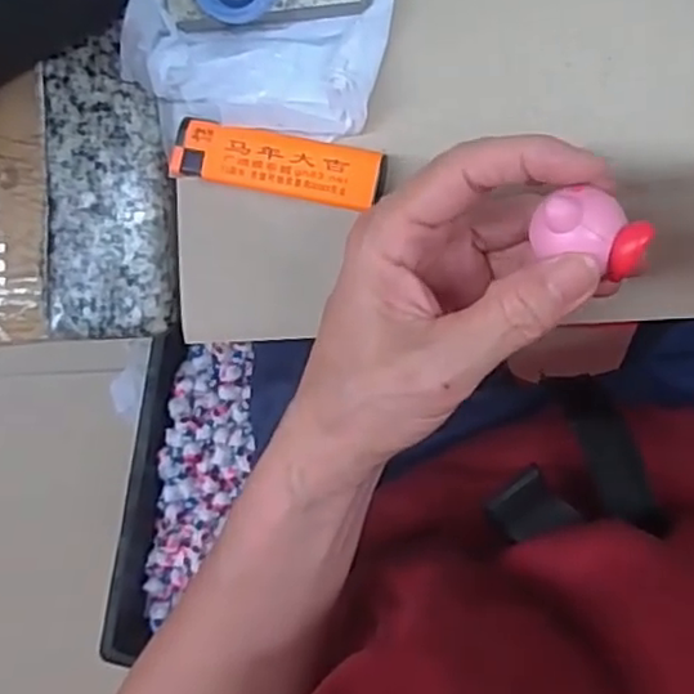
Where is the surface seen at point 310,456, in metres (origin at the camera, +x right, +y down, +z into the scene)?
(-0.011, 0.035, 0.272)

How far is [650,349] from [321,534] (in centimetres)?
29.4

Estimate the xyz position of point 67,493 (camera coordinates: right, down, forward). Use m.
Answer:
(-0.364, 0.185, 1.133)

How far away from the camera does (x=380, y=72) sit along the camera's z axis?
0.29 metres

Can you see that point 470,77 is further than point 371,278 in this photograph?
Yes

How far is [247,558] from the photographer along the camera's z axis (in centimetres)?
29.5

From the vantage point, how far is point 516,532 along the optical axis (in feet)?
1.10

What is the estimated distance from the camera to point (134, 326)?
1.070 ft

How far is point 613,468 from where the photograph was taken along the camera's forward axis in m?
0.34

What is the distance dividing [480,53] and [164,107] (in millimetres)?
126

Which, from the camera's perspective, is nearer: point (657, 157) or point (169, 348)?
point (657, 157)

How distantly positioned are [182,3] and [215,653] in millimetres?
237

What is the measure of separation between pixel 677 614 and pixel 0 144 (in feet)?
0.99

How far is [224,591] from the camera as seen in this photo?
30.2cm

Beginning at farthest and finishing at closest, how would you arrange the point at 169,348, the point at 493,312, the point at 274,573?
the point at 169,348 > the point at 274,573 > the point at 493,312

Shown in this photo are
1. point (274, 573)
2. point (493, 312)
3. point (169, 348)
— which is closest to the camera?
point (493, 312)

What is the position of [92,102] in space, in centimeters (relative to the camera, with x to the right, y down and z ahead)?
(-10.1, -9.8, 31.6)

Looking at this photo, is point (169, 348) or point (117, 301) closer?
point (117, 301)

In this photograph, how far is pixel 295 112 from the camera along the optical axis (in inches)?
11.60

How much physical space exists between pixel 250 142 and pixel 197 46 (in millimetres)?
42

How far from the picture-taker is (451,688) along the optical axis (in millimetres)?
246

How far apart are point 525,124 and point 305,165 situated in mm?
85

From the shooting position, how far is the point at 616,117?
27.8cm
